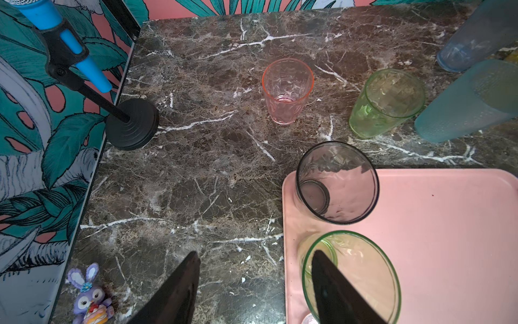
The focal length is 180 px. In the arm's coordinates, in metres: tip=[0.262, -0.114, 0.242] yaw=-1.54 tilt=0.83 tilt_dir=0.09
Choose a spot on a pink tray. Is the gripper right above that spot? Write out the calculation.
Pink tray: at (441, 223)
Going straight down, the gripper lands at: (261, 240)
Error right in the picture ≈ 0.290 m
Error up in the picture ≈ 0.020 m
Picture right, in the arm's axes = (cos(yaw), sin(yaw)) = (cos(-1.54), sin(-1.54)) = (0.031, -1.000)
Picture up, in the arm's axes = (-sin(yaw), cos(yaw)) = (1.000, 0.031)
Move = error right × picture right + error up × picture up = 0.290 × (0.031, -1.000) + 0.020 × (1.000, 0.031) = (0.029, -0.289) m
Target = tip + move = (0.262, -0.114) + (0.029, -0.289) = (0.291, -0.403) m
Distance to move = √(0.029² + (-0.289)²) = 0.290 m
Lined up (within 0.02 m)? 0.290 ≥ 0.02, so no
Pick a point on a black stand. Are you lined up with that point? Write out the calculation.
Black stand: at (132, 120)
Going straight down, the gripper lands at: (261, 240)
Error right in the picture ≈ -0.267 m
Error up in the picture ≈ 0.220 m
Picture right, in the arm's axes = (cos(yaw), sin(yaw)) = (cos(-1.54), sin(-1.54)) = (0.031, -1.000)
Picture up, in the arm's axes = (-sin(yaw), cos(yaw)) = (1.000, 0.031)
Move = error right × picture right + error up × picture up = -0.267 × (0.031, -1.000) + 0.220 × (1.000, 0.031) = (0.212, 0.274) m
Target = tip + move = (0.262, -0.114) + (0.212, 0.274) = (0.474, 0.160) m
Distance to move = √(0.212² + 0.274²) = 0.346 m
Lined up (within 0.02 m)? 0.346 ≥ 0.02, so no
